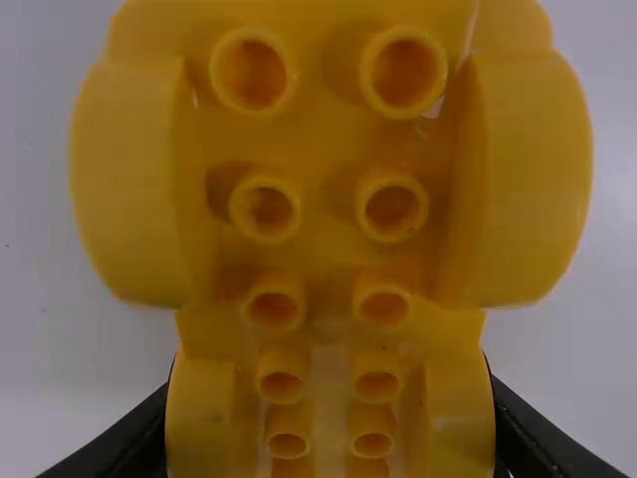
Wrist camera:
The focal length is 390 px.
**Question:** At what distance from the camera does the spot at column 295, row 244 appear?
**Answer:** 6.2 cm

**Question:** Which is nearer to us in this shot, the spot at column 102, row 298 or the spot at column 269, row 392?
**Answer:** The spot at column 269, row 392

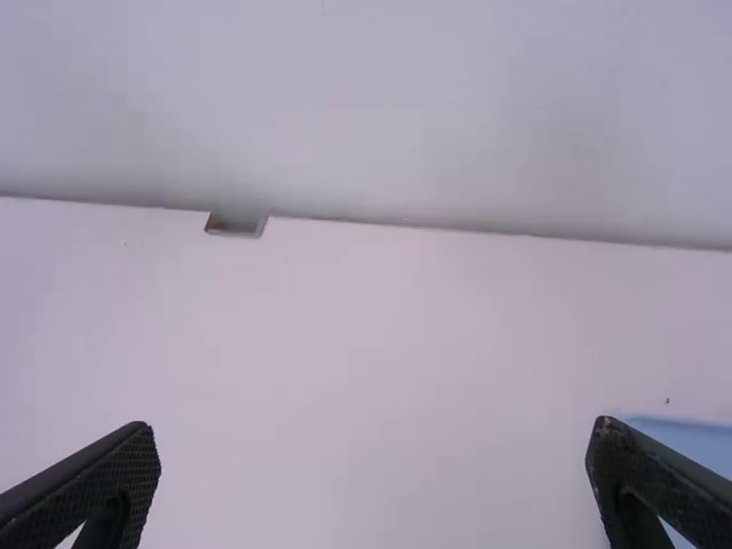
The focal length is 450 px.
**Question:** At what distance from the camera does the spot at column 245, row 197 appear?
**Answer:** 50.1 cm

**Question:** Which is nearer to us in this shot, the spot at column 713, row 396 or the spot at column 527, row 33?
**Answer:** The spot at column 527, row 33

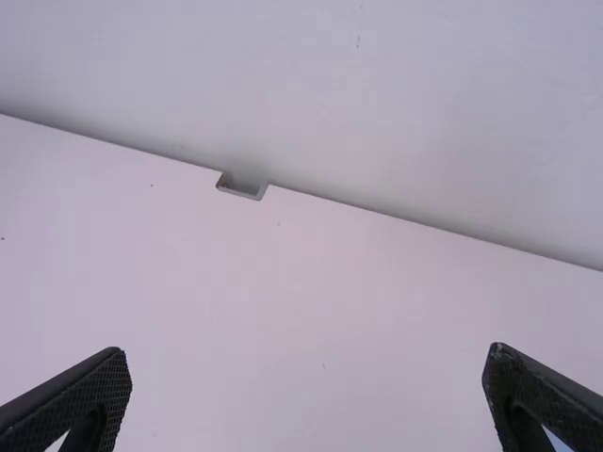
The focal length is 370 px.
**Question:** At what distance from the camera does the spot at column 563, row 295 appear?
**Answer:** 42.3 cm

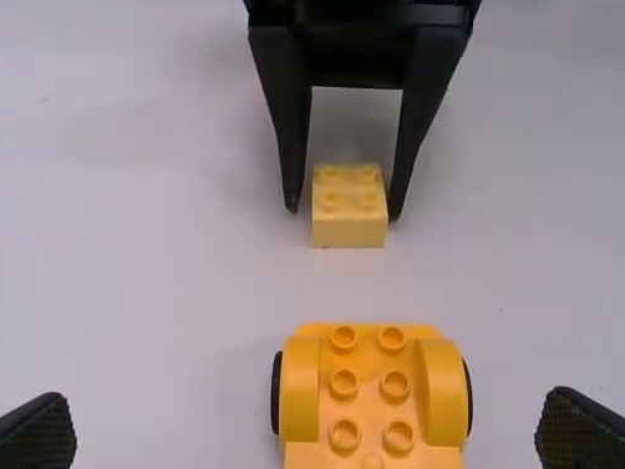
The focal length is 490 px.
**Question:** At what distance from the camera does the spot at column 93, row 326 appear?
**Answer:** 19.2 cm

